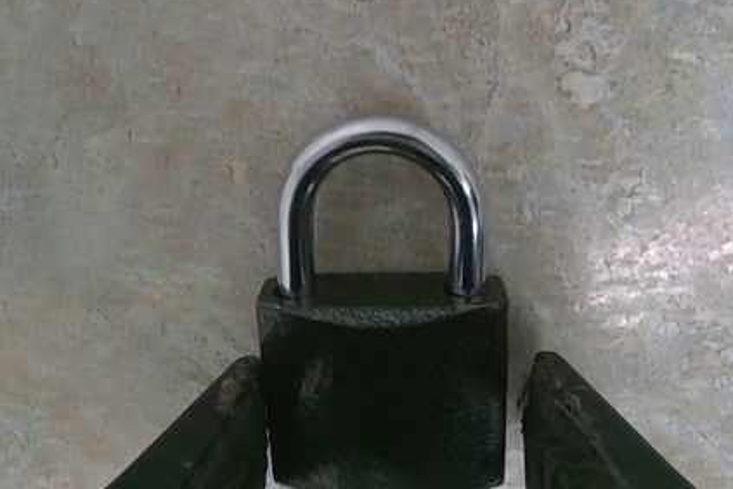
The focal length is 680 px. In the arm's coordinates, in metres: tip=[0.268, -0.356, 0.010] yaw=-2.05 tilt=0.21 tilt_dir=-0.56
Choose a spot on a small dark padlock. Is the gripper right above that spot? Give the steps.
Small dark padlock: at (382, 365)
Spot straight below the gripper: (395, 393)
Offset right in the image ≈ -0.002 m
Offset up in the image ≈ 0.010 m
Image right, in the arm's axes = (cos(yaw), sin(yaw)) = (cos(-2.05), sin(-2.05)) = (-0.461, -0.887)
Image up, in the arm's axes = (-sin(yaw), cos(yaw)) = (0.887, -0.461)
Move = offset right × image right + offset up × image up = -0.002 × (-0.461, -0.887) + 0.010 × (0.887, -0.461) = (0.010, -0.003) m
Goal = tip + move = (0.268, -0.356) + (0.010, -0.003) = (0.278, -0.359) m
Distance to move = √(0.010² + (-0.003)²) = 0.010 m
Lined up (within 0.02 m)? 0.010 < 0.02, so yes
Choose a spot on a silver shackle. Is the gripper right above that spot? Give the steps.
Silver shackle: at (394, 137)
Spot straight below the gripper: (395, 393)
Offset right in the image ≈ 0.001 m
Offset up in the image ≈ 0.038 m
Image right, in the arm's axes = (cos(yaw), sin(yaw)) = (cos(-2.05), sin(-2.05)) = (-0.461, -0.887)
Image up, in the arm's axes = (-sin(yaw), cos(yaw)) = (0.887, -0.461)
Move = offset right × image right + offset up × image up = 0.001 × (-0.461, -0.887) + 0.038 × (0.887, -0.461) = (0.033, -0.018) m
Goal = tip + move = (0.268, -0.356) + (0.033, -0.018) = (0.301, -0.374) m
Distance to move = √(0.033² + (-0.018)²) = 0.038 m
Lined up (within 0.02 m)? 0.038 ≥ 0.02, so no
